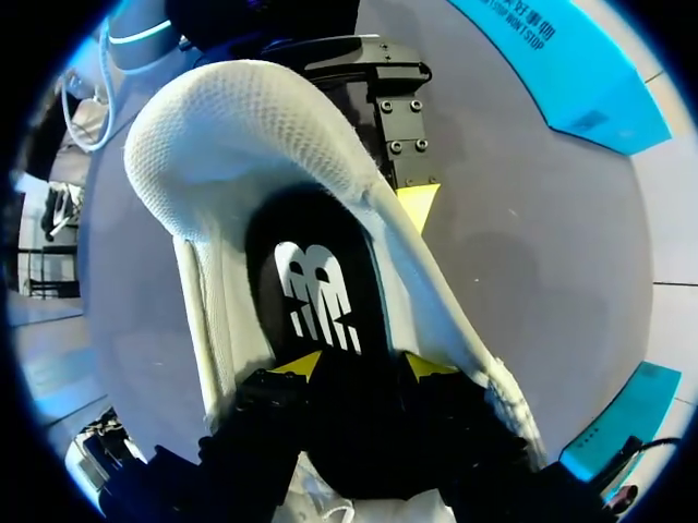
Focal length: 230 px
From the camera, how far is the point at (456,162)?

About 14.2 centimetres.

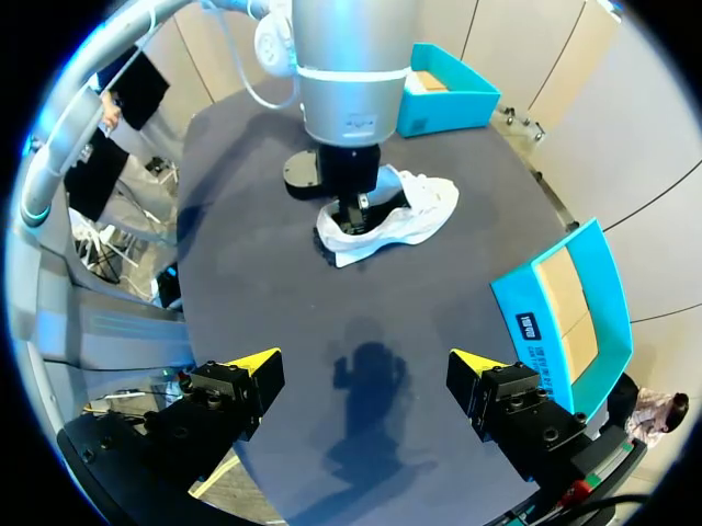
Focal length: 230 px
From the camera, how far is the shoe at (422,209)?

About 37.8 centimetres.

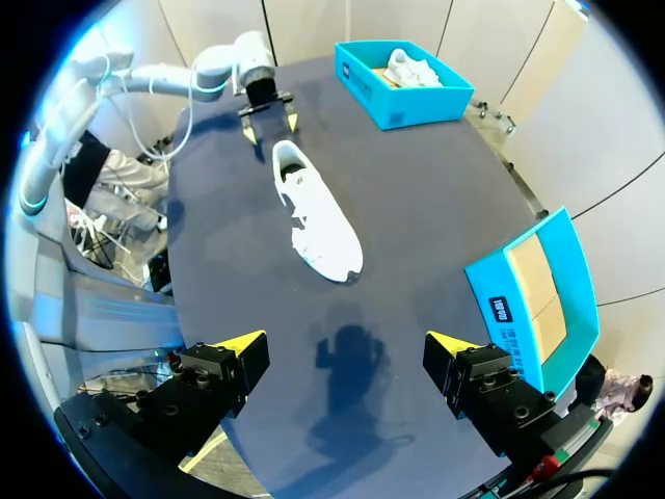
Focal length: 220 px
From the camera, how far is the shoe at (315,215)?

About 37.4 centimetres.

